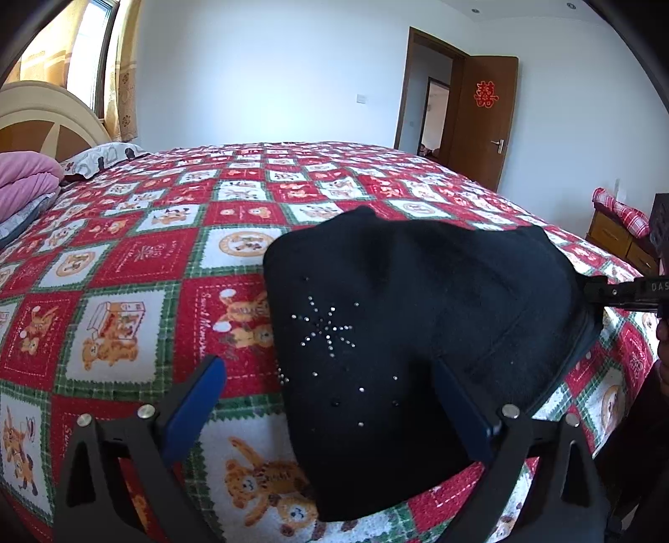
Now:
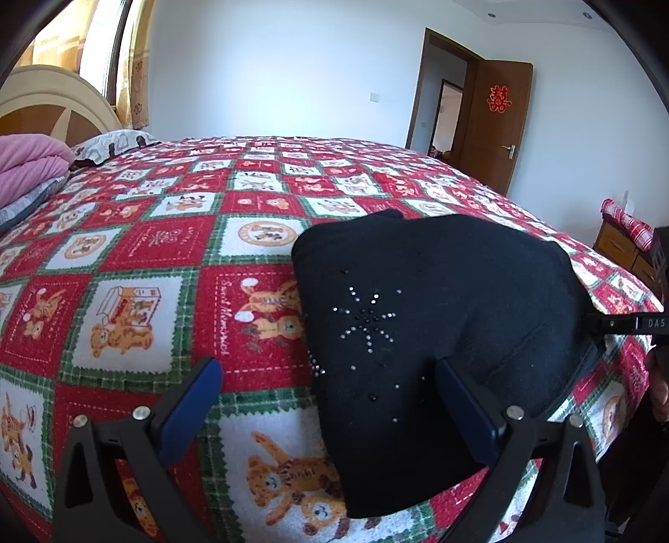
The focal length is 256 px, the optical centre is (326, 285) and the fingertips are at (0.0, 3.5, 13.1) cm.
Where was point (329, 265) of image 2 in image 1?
[292, 272]
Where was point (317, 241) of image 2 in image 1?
[282, 249]
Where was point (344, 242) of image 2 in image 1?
[308, 249]
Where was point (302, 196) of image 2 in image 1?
[284, 204]
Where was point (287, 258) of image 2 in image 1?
[265, 267]
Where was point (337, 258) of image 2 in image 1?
[300, 265]
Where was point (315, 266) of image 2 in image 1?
[279, 274]
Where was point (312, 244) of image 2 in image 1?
[279, 252]
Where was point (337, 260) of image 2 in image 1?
[300, 268]
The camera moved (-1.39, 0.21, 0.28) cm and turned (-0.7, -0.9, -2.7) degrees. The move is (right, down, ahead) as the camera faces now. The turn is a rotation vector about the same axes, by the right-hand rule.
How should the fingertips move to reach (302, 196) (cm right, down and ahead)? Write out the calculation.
Match in image 1: (284, 204)
Lens distortion: small
Without the rotation = (284, 204) rotated by (0.7, 0.9, 2.7) degrees = (292, 199)
Disparity in x = 292 - 302 = -10 px
Pixels from centre = 292 - 326 = -34 px
Depth = (focal length * move right - pixels from centre * move ahead) / disparity = (256 * (-1.39) - (-34) * 0.28) / (-10) = (-355.84 - (-9.52)) / (-10) = -346.32 / (-10) = 34.6 cm
Right of the camera ~ -3.5 cm
Down from the camera ~ -12.5 cm
From the fingertips = (right, down, depth) - fingertips = (-3.5, -12.5, 34.6) - (0.0, 3.5, 13.1) = (-3.5, -16.0, 21.5) cm
Between the fingers? no
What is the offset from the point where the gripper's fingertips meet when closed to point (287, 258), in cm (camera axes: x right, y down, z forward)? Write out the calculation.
Match in image 1: (265, 267)
Lens distortion: small
Without the rotation = (265, 267) rotated by (0.7, 0.9, 2.7) degrees = (270, 261)
Disparity in x = 270 - 287 = -17 px
Pixels from centre = 270 - 326 = -56 px
Depth = (focal length * move right - pixels from centre * move ahead) / disparity = (256 * (-1.39) - (-56) * 0.28) / (-17) = (-355.84 - (-15.68)) / (-17) = -340.16 / (-17) = 20.0 cm
Right of the camera = (x - centre x) * depth / focal length = (287 - 326) * 20.0 / 256 = -3.0 cm
Down from the camera = (y - centre y) * depth / focal length = (258 - 285) * 20.0 / 256 = -2.1 cm
From the fingertips = (right, down, depth) - fingertips = (-3.0, -2.1, 20.0) - (0.0, 3.5, 13.1) = (-3.0, -5.6, 6.9) cm
Between the fingers? no
